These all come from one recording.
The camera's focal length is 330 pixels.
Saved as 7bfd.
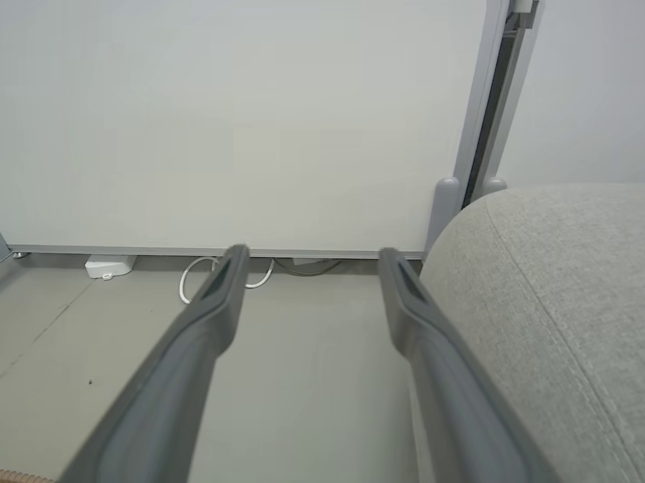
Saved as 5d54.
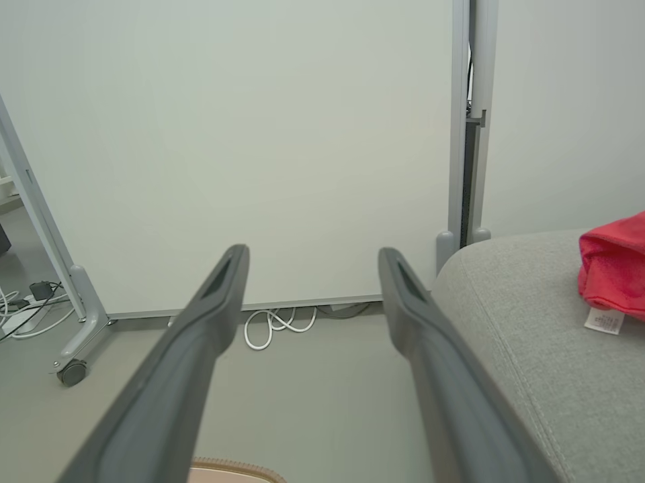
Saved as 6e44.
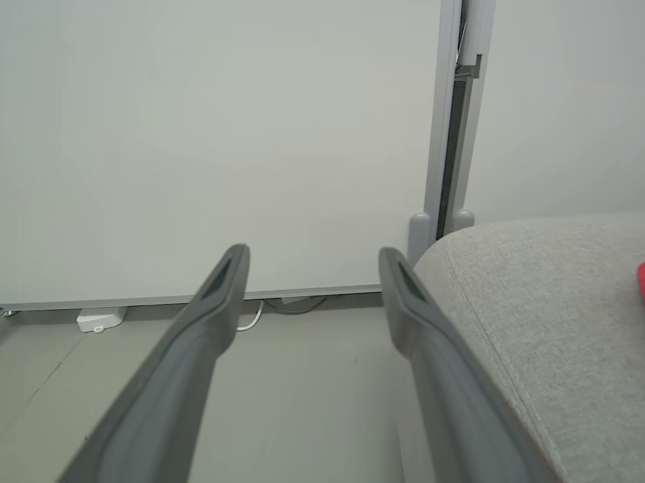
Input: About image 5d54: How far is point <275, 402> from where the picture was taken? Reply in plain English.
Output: It's about 69.8 centimetres away.
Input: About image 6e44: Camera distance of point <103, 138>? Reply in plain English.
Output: Maybe 54.5 centimetres.
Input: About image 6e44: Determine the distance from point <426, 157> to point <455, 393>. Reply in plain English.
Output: Approximately 56.6 centimetres.
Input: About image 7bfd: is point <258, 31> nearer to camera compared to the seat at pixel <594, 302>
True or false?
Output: False
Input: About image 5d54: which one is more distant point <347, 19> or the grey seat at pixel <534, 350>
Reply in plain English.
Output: point <347, 19>
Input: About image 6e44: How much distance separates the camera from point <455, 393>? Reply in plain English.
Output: About 6.3 centimetres.
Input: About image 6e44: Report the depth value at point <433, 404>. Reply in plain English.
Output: It's 6.6 centimetres away.
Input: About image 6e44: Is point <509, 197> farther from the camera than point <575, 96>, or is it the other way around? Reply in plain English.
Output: Point <509, 197> is more distant.
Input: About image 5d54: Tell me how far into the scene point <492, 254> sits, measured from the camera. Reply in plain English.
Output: Depth: 45.7 centimetres.
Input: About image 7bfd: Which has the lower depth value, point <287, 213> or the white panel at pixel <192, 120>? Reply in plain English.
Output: Looks like the white panel at pixel <192, 120>.
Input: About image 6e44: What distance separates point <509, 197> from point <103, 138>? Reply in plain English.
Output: Around 73.5 centimetres.
